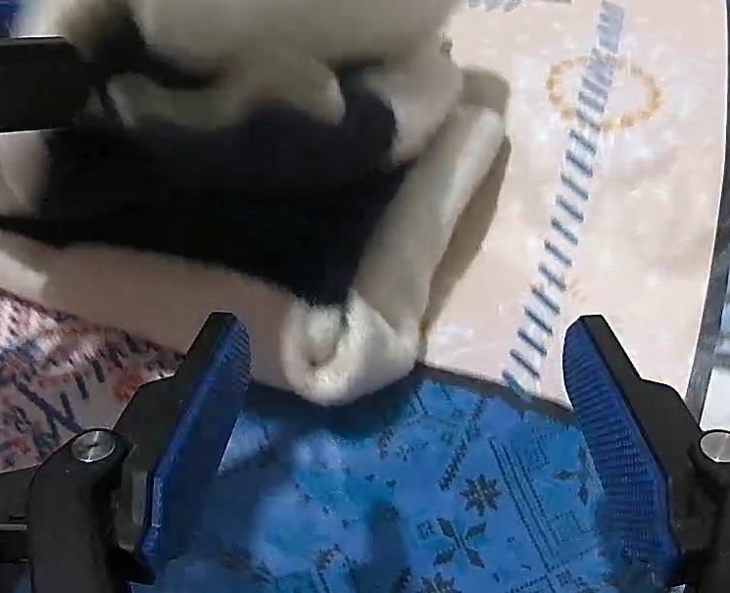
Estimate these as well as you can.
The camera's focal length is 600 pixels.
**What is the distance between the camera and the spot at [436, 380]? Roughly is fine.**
9 inches

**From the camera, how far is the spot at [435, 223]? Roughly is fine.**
9 inches

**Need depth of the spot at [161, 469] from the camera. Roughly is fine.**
3 inches

